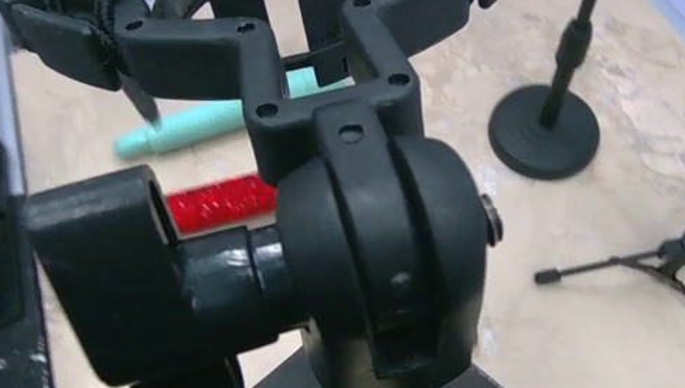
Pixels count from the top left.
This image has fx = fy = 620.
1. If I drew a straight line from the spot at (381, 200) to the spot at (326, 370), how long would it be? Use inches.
Approximately 0.9 inches
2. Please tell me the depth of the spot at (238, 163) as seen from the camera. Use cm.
Approximately 61.5 centimetres
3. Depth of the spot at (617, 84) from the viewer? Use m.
Approximately 0.633 metres
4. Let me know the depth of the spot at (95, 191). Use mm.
Approximately 79 millimetres
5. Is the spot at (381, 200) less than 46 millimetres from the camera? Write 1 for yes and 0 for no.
0
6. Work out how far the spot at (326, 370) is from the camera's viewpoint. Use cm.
Approximately 8.0 centimetres
